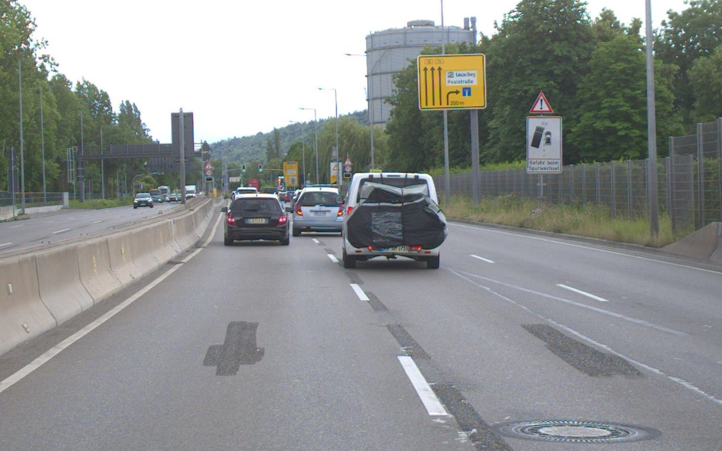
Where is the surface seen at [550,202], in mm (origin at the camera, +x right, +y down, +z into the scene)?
(7174, -883, 64301)

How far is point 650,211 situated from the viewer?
47.8 metres

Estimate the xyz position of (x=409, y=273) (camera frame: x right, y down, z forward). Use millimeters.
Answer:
(882, 873, 30906)

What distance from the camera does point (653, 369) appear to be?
14.9 m

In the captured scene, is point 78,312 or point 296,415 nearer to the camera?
point 296,415

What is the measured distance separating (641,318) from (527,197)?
52.3 metres

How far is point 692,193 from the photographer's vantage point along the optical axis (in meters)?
38.7

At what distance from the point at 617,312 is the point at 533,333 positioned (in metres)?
3.22

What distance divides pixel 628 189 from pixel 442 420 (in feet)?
133

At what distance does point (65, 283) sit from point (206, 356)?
4.23 m

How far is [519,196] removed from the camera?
73215 mm

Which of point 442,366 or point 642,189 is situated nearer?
point 442,366

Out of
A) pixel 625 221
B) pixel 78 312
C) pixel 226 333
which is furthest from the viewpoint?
pixel 625 221

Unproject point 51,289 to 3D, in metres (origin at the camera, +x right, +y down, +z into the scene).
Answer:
(-3.40, 0.70, 18.51)

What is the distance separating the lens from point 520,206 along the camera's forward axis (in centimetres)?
7184

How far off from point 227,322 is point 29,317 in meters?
3.49

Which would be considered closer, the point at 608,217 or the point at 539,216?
the point at 608,217

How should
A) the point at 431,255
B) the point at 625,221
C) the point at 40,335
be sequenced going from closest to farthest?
the point at 40,335 → the point at 431,255 → the point at 625,221

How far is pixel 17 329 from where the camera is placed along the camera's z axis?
15.8m

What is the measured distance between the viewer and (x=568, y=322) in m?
20.2

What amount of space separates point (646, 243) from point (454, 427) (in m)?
31.0

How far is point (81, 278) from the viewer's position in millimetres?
20907

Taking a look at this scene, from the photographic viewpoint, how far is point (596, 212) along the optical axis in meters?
54.4
